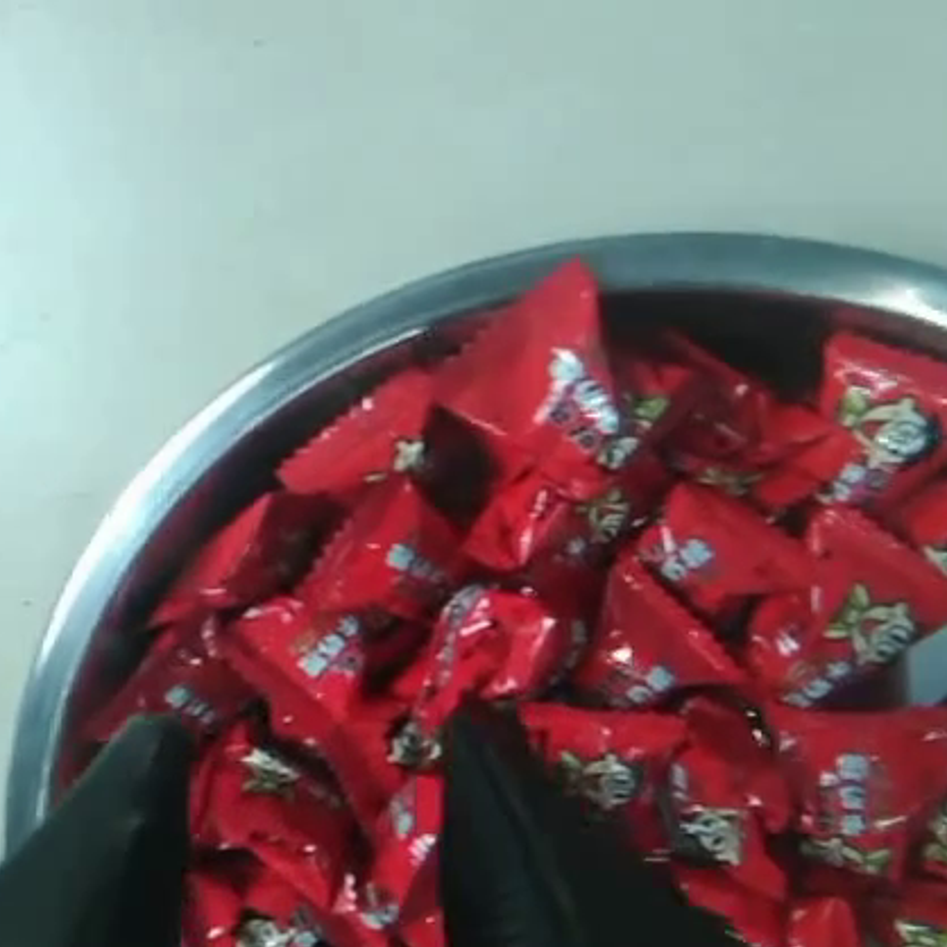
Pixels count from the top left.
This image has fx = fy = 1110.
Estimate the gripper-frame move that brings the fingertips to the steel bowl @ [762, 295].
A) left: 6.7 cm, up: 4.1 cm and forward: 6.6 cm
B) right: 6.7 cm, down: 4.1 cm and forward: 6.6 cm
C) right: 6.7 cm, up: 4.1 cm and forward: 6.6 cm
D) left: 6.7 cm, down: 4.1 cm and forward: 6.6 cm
C)
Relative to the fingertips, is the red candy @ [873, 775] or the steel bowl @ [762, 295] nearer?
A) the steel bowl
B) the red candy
A)
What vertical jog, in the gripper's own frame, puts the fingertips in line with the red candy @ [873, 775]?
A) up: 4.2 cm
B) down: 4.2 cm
B)
